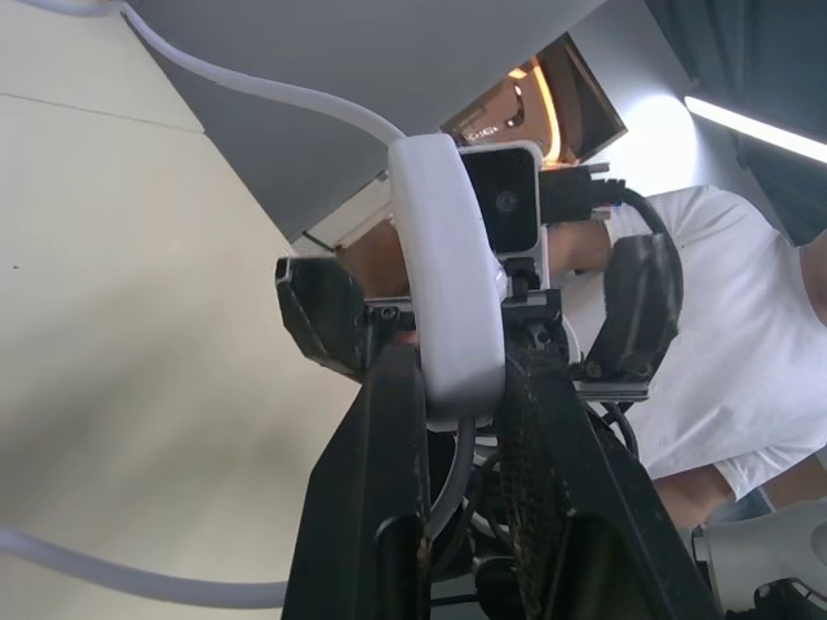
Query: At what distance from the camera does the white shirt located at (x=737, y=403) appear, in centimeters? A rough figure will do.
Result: Around 77 centimeters
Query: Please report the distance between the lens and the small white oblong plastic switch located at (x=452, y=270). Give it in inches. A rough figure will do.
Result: Around 3 inches
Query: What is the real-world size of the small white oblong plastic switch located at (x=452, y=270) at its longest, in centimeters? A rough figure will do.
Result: Around 5 centimeters
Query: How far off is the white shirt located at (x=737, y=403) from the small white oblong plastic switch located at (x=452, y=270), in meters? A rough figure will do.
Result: Around 0.85 meters
